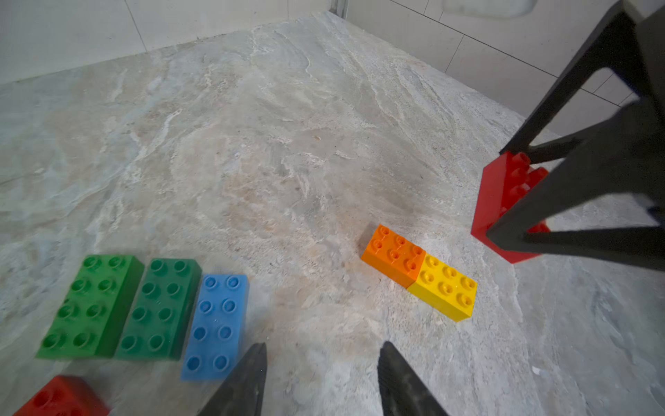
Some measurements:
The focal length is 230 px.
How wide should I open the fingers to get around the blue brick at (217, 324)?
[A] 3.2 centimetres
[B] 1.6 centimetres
A
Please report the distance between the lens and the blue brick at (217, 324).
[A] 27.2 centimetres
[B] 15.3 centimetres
B
